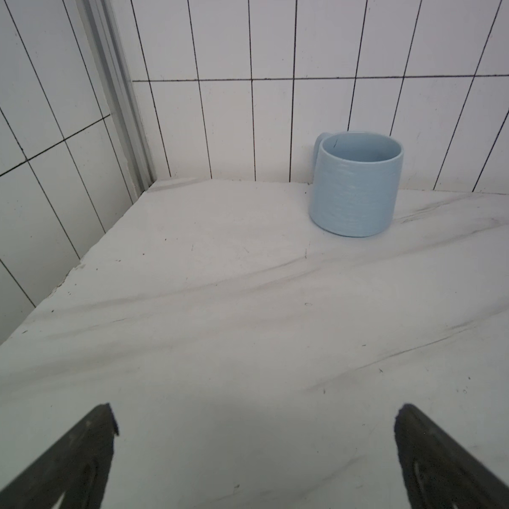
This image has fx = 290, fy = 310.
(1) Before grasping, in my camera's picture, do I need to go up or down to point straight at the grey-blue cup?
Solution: up
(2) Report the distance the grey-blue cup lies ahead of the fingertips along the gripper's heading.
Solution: 9.2in
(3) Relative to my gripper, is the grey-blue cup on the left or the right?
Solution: right
